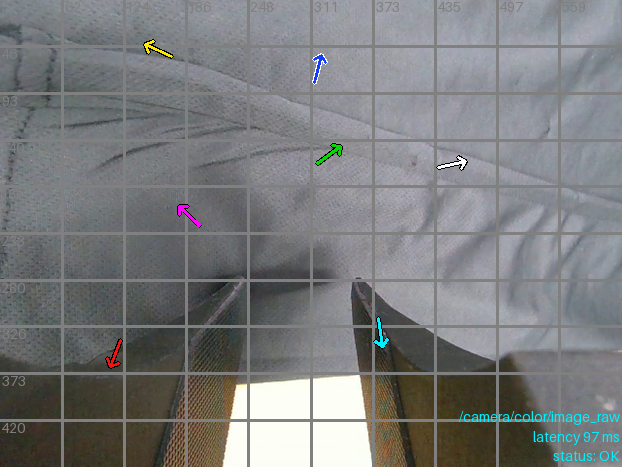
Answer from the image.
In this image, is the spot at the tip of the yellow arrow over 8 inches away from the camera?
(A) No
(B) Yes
A
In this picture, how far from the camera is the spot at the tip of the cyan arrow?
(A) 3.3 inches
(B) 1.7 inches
A
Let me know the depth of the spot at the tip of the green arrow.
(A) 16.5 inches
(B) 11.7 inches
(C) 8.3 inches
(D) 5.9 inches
D
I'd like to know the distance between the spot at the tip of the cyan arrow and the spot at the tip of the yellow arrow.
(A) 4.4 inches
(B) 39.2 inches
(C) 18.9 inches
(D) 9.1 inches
A
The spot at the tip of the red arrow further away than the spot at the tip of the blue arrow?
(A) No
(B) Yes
A
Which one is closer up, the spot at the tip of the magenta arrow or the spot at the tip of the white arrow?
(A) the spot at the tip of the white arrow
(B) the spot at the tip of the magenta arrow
B
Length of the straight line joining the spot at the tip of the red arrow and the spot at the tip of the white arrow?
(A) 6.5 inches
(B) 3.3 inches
A
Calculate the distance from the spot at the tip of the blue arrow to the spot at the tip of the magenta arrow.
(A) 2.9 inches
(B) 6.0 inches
A
